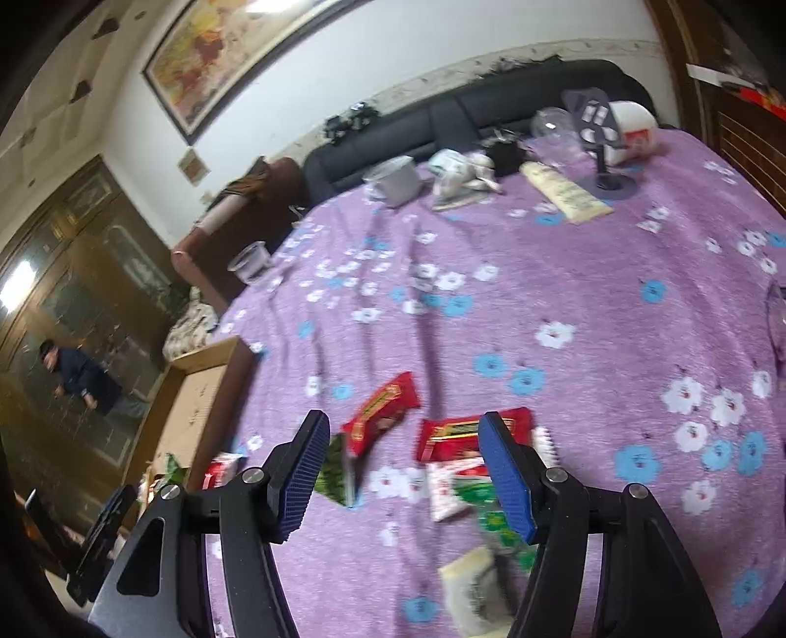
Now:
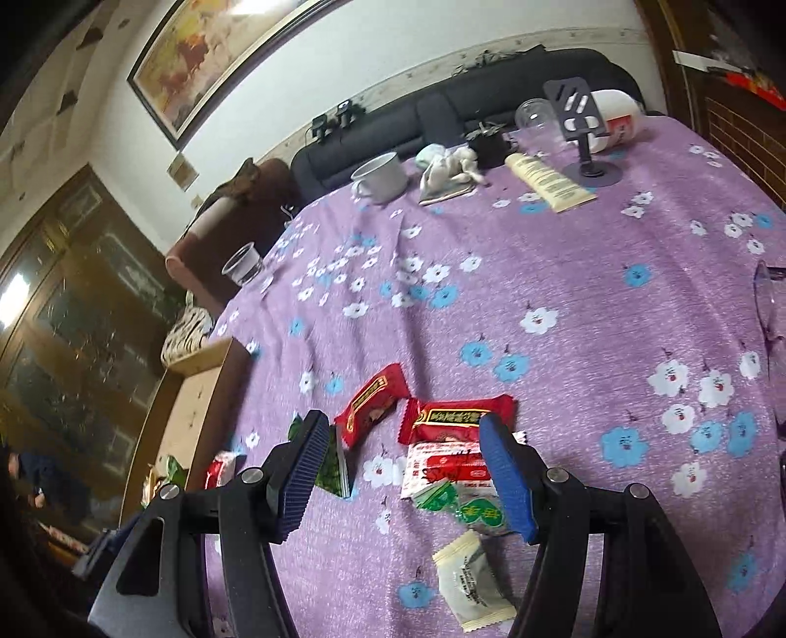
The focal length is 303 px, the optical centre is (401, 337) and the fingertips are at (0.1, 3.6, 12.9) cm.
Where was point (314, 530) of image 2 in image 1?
[315, 539]
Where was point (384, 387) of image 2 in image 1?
[396, 396]
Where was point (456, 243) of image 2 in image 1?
[471, 251]
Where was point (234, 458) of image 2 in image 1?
[235, 459]
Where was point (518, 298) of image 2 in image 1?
[534, 311]
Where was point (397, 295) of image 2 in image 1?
[410, 302]
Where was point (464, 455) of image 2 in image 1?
[475, 468]
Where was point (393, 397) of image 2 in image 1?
[404, 406]
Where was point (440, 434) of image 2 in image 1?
[451, 446]
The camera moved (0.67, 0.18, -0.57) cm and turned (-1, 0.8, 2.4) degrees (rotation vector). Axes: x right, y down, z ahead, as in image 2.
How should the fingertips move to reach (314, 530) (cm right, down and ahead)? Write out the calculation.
Match in image 1: (315, 539)
Lens distortion: too large to triangulate
Depth ≈ 17.8 cm
Right of the camera ≈ -6.2 cm
Down from the camera ≈ 13.8 cm
Offset = (right, down, depth) - fingertips = (-6.2, 13.8, 17.8) - (0.1, 3.6, 12.9) = (-6.3, 10.2, 4.9) cm
If I closed now, would that point be between the fingertips? no
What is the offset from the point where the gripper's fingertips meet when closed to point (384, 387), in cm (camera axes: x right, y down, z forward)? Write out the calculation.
Match in image 1: (396, 396)
Lens distortion: small
Corrected for the turn = (396, 396) rotated by (1, -0.8, -2.4) degrees = (394, 391)
Disparity in x = 394 - 384 = 10 px
Pixels from centre = 394 - 401 = -7 px
Depth = (focal length * move right - pixels from centre * move ahead) / disparity = (303 * 0.67 - (-7) * (-0.57)) / 10 = (203.01 - 3.99) / 10 = 199.02 / 10 = 19.9 cm
Right of the camera = (x - centre x) * depth / focal length = (384 - 401) * 19.9 / 303 = -1.1 cm
Down from the camera = (y - centre y) * depth / focal length = (387 - 337) * 19.9 / 303 = 3.3 cm
Offset = (right, down, depth) - fingertips = (-1.1, 3.3, 19.9) - (0.1, 3.6, 12.9) = (-1.2, -0.3, 7.0) cm
If I closed now, would that point be between the fingertips? no
